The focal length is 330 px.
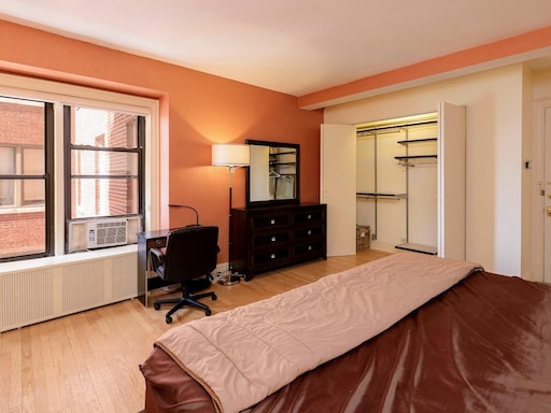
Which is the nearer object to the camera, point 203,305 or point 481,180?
point 203,305

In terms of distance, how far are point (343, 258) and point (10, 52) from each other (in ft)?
14.5

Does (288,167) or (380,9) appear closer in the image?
(380,9)

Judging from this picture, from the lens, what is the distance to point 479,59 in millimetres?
3119

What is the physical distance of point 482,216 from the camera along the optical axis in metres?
3.69

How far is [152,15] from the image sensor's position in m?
2.62

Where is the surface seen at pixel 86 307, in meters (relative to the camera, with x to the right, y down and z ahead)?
(-1.75, 0.94, 3.14)

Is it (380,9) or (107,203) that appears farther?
(107,203)

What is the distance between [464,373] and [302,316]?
61 centimetres

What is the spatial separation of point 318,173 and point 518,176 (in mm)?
2777

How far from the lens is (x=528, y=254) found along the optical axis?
360 cm

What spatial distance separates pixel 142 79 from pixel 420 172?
410 centimetres

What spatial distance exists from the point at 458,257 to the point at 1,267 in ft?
15.0

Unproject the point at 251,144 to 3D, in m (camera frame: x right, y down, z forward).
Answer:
(-0.32, -0.84, 4.46)

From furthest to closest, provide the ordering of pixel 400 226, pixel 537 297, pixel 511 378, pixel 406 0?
1. pixel 400 226
2. pixel 406 0
3. pixel 537 297
4. pixel 511 378

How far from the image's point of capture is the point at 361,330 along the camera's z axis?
1.26 m

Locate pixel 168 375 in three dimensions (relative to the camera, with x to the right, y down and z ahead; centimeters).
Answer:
(-35, 56, 109)

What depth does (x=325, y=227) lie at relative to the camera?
16.0 feet

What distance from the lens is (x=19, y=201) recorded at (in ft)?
10.6

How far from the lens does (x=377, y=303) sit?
149 cm

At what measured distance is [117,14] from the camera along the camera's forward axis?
262cm

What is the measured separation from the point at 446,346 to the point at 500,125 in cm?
328

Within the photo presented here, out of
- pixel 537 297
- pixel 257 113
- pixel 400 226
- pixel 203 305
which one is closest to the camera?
pixel 537 297
